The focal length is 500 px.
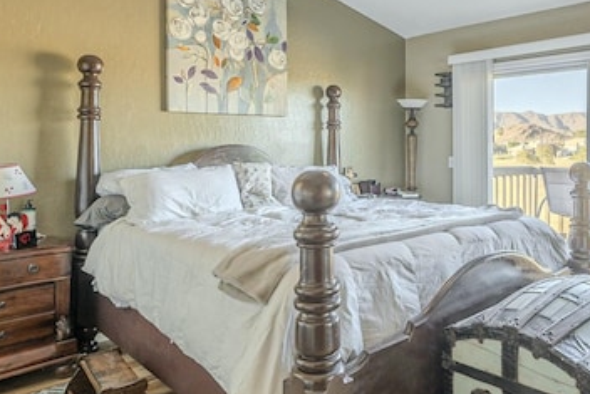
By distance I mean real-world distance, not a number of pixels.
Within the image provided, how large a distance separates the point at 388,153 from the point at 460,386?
3.44m

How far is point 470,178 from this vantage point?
14.9 ft

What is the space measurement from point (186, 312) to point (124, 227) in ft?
3.16

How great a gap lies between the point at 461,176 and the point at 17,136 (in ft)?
11.5

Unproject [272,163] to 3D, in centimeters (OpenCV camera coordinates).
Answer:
(-16, -29, 425)

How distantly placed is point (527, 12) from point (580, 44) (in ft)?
1.95

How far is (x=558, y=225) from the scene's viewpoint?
174 inches

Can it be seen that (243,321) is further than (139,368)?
No

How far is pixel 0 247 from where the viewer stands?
2.95m

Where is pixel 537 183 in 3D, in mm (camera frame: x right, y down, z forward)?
(2377, -125, 4574)

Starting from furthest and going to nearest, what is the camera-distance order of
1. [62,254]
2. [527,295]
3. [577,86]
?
[577,86], [62,254], [527,295]

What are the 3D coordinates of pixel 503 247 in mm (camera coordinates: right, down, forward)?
(1013, 244, 2309)

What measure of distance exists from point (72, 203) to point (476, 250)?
259 cm

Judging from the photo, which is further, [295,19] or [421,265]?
[295,19]

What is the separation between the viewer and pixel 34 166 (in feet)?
11.0

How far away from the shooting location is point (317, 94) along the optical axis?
4507 millimetres

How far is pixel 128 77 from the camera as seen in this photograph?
360 centimetres

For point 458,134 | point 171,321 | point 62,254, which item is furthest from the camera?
point 458,134

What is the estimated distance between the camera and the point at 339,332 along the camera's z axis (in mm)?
1614

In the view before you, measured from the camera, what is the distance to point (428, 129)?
16.3ft

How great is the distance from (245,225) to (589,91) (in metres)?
2.98

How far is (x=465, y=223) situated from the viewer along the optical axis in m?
2.41

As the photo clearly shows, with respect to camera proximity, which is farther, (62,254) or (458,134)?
(458,134)
